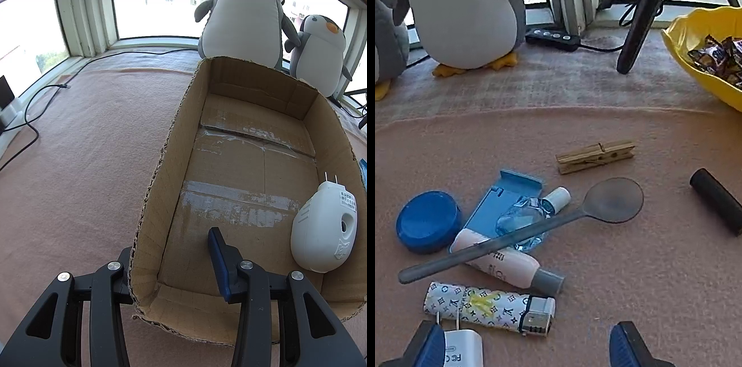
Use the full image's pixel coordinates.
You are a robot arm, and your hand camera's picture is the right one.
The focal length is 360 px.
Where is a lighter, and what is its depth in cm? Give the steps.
Position in the image: (490, 306)
Edges: (486, 326), (491, 290)
Apparent span = sqrt((491 - 486)^2 + (326 - 290)^2) = 36 px
Physical span: about 2.2 cm
Distance from the camera = focal length * physical span / apparent span = 360 * 2.2 / 36 = 22.0 cm
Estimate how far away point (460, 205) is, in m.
0.269
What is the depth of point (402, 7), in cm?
34.1
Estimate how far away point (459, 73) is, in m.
0.386
